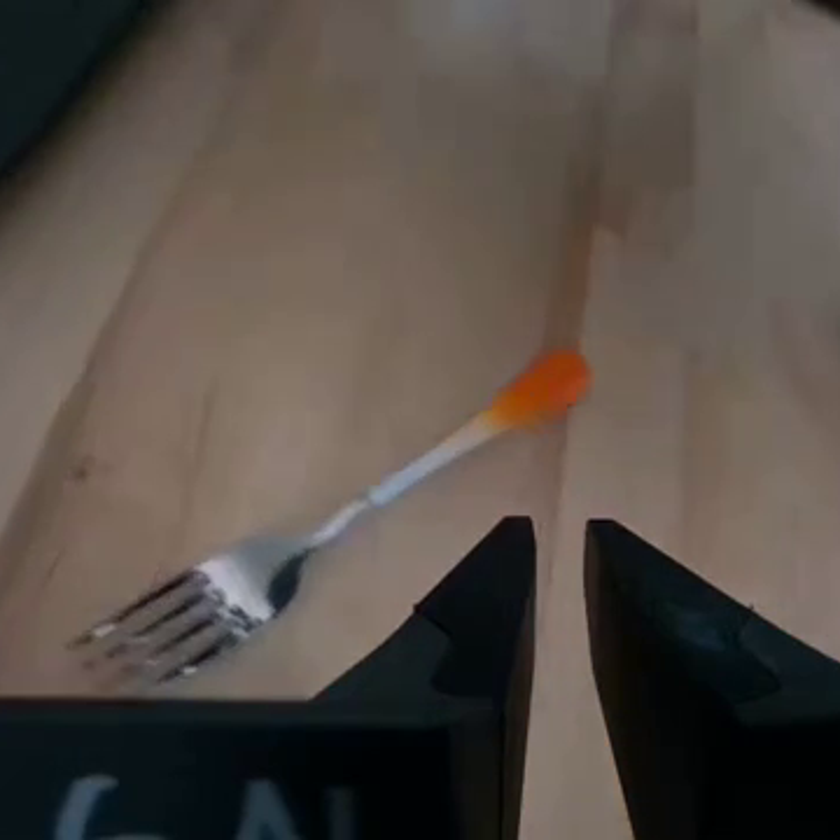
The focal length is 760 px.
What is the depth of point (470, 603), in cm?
7.6
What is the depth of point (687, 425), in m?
0.29
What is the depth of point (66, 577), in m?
0.18
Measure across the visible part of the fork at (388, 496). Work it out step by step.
True span ≈ 17.4 cm
Opposite edges: (107, 672), (588, 371)
Span in the image = √((588 - 107)² + (672 - 371)²) = 567 px
